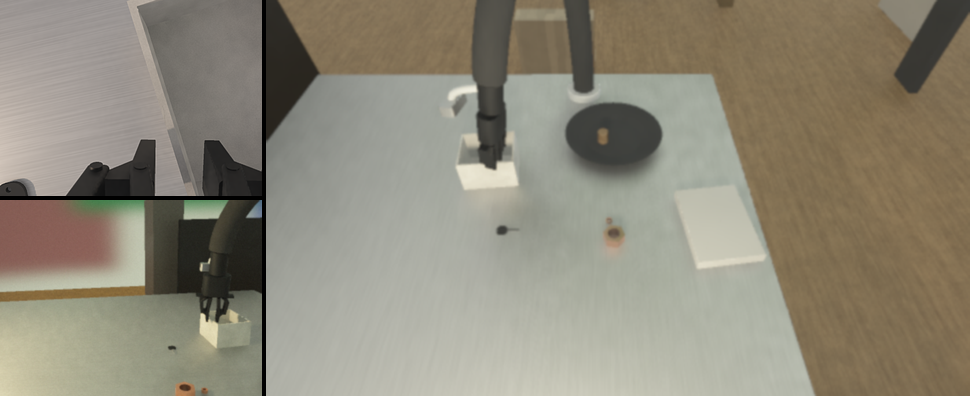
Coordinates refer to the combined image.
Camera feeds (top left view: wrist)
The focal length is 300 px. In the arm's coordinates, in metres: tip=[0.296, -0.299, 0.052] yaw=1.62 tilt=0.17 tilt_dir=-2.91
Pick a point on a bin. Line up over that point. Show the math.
Bin: pixel (235, 66)
Going straight down, the gripper lands at: (175, 131)
Offset right in the image ≈ 0.039 m
Offset up in the image ≈ 0.044 m
Image right, in the arm's axes = (cos(yaw), sin(yaw)) = (cos(1.62), sin(1.62)) = (-0.049, 0.999)
Image up, in the arm's axes = (-sin(yaw), cos(yaw)) = (-0.999, -0.049)
Move = offset right × image right + offset up × image up = 0.039 × (-0.049, 0.999) + 0.044 × (-0.999, -0.049) = (-0.046, 0.037) m
Goal = tip + move = (0.296, -0.299) + (-0.046, 0.037) = (0.250, -0.262) m
Distance to move = √((-0.046)² + 0.037²) = 0.059 m
Lined up already (within 0.02 m)? 0.059 ≥ 0.02, so no
